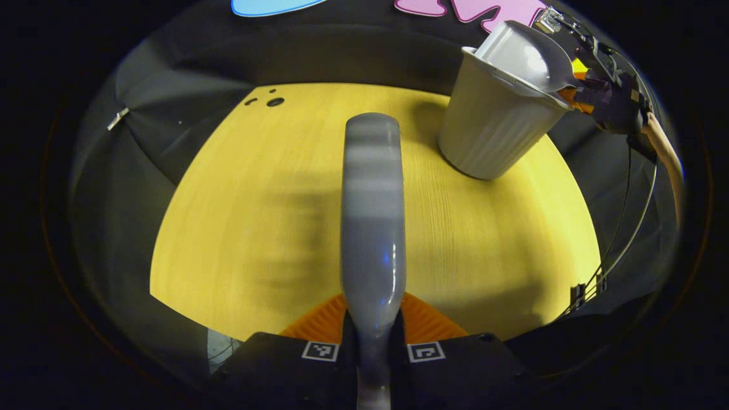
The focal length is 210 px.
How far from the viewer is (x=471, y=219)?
306 millimetres

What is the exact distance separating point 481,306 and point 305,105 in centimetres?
60.2

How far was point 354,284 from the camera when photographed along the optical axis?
105 millimetres

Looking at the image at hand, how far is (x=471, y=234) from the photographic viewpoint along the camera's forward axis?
0.961 feet

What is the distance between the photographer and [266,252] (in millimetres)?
269

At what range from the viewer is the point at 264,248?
272 mm

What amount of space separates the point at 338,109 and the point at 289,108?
0.424ft

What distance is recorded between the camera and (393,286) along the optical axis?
104 mm

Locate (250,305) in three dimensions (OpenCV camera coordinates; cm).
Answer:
(-16.5, 16.2, 22.7)

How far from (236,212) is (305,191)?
12.9cm

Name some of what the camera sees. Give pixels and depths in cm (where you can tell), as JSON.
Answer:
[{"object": "grey small broom", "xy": [372, 209], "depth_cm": 11.6}, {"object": "yellow desktop", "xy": [254, 221], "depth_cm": 29.2}, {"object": "white ribbed garbage bin", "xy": [491, 132], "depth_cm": 24.2}, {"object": "grey dustpan", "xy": [530, 55]}]

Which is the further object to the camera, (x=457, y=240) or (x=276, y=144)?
(x=276, y=144)

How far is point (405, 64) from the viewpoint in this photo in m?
0.405

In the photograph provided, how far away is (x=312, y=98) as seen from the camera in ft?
1.526

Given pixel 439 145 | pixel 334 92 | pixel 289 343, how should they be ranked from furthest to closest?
pixel 334 92, pixel 439 145, pixel 289 343

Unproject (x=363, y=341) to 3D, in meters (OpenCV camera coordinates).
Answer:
(-0.002, 0.088, 0.092)

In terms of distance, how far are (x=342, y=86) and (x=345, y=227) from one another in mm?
563

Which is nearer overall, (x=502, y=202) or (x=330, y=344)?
(x=330, y=344)
